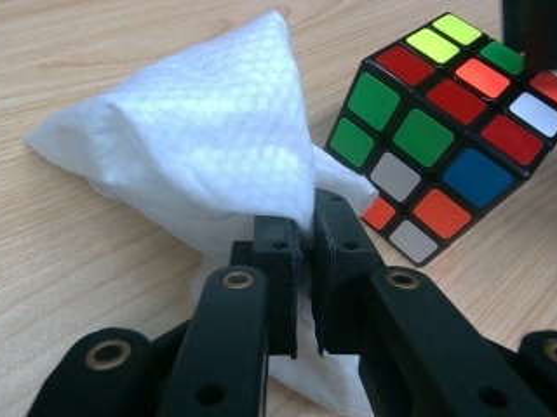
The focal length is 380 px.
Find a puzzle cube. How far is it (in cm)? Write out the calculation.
Pixel: (453, 120)
Endpoints: (359, 68), (513, 189)
Size in pixels = √((513 − 359)² + (189 − 68)²) = 196 px
Physical size ≈ 5.6 cm
Depth = focal length × physical size ÷ size in pixels = 380 × 5.6 ÷ 196 = 10.9 cm
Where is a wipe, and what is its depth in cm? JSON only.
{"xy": [187, 143], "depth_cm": 7.5}
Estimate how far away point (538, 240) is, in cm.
16.0
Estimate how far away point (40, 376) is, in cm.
10.2
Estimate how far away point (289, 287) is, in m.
0.073
